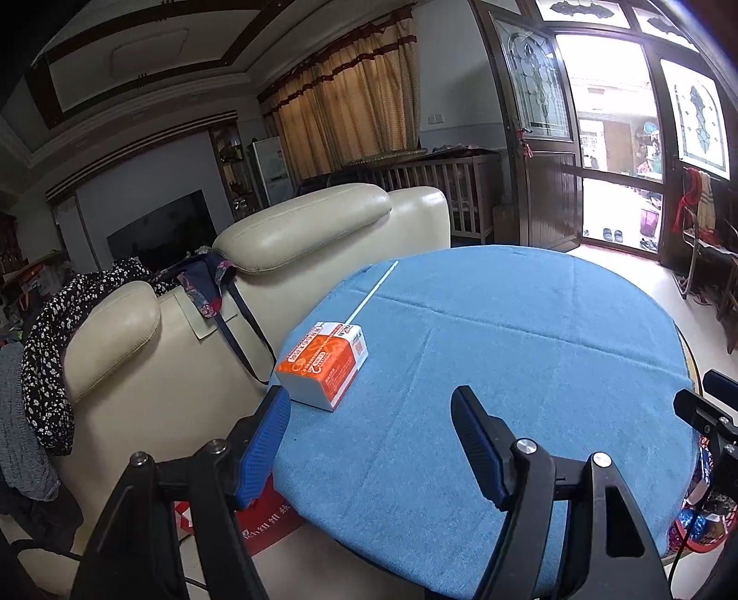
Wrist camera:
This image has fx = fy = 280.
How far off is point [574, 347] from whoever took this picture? 387 mm
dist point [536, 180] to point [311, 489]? 2164 mm
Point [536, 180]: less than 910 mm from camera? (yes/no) No
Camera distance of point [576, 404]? 301 mm
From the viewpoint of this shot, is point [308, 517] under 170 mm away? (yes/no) No
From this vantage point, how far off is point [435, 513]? 244 mm
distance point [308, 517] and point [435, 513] 143 mm
